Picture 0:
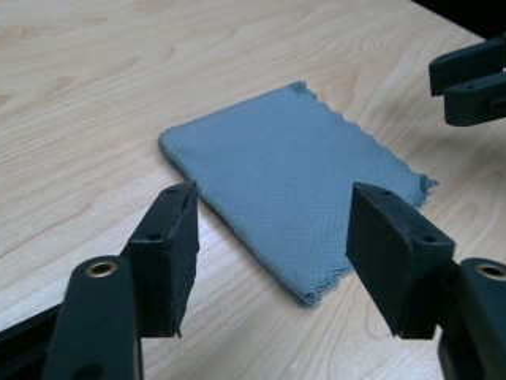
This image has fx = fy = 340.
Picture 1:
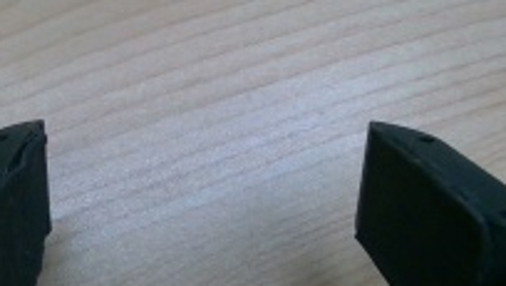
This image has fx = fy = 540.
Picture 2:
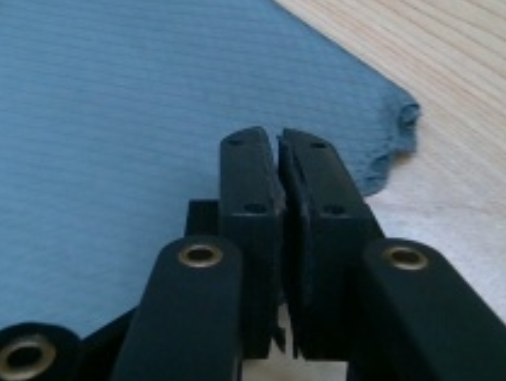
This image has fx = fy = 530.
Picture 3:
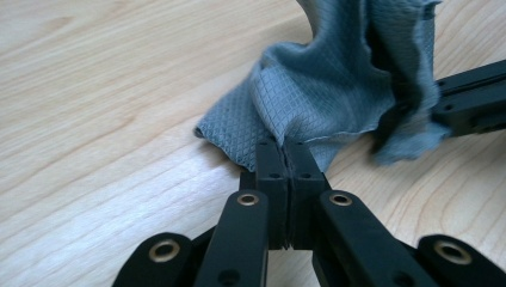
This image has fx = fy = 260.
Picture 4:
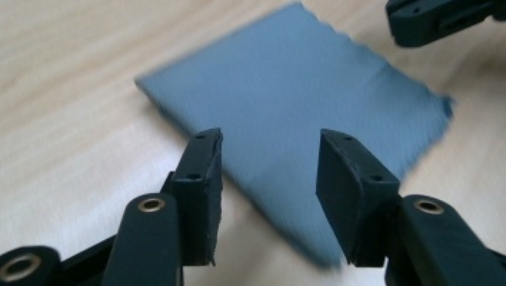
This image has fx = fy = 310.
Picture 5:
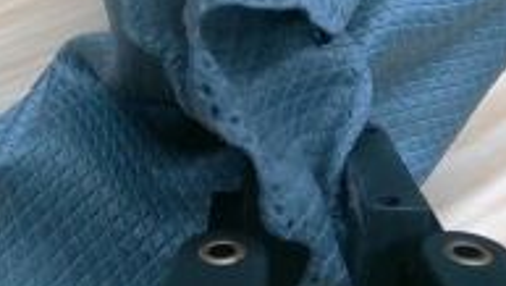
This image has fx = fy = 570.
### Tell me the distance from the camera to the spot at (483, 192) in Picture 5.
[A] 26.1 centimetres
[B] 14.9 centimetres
[B]

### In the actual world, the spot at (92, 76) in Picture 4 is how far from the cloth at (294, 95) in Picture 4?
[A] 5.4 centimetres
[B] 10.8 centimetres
[B]

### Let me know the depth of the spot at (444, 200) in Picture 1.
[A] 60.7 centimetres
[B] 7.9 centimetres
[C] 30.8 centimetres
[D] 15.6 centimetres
[B]

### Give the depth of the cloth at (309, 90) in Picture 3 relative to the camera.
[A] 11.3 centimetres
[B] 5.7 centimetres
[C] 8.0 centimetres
[A]

